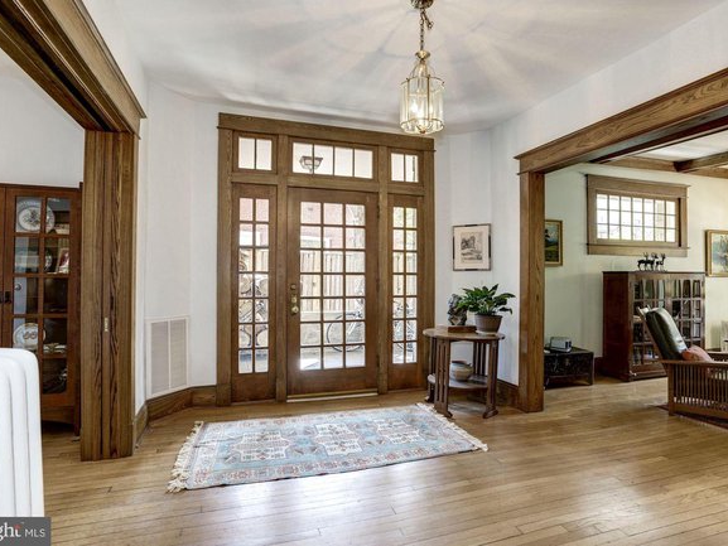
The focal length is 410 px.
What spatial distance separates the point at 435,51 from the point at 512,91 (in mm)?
1023

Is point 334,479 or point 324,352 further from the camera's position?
point 324,352

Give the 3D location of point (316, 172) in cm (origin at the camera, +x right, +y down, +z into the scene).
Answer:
(-50, -105, 430)

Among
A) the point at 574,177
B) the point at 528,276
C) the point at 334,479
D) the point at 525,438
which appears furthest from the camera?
the point at 574,177

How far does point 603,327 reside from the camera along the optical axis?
17.9 ft

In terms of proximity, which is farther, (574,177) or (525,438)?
(574,177)

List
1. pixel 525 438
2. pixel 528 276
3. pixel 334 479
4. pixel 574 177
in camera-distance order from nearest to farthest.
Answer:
pixel 334 479, pixel 525 438, pixel 528 276, pixel 574 177

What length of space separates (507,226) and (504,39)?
1893 mm

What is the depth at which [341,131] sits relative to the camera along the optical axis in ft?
14.2

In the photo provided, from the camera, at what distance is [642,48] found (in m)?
2.82

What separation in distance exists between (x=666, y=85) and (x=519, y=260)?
6.01 feet

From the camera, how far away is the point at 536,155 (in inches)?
150

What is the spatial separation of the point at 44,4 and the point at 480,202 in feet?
12.9

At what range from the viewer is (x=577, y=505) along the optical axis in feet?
7.50

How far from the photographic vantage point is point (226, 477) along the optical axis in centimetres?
260

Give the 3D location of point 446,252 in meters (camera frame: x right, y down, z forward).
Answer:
(0.94, -0.23, 4.68)

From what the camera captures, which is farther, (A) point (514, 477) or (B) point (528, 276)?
(B) point (528, 276)

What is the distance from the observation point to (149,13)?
102 inches

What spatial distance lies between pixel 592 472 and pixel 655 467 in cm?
48

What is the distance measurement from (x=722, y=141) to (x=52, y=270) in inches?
279

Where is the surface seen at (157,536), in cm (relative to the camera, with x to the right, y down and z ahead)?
(-102, 130, 204)

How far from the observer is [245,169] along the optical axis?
4.10 m

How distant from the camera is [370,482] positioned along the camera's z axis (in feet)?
8.41
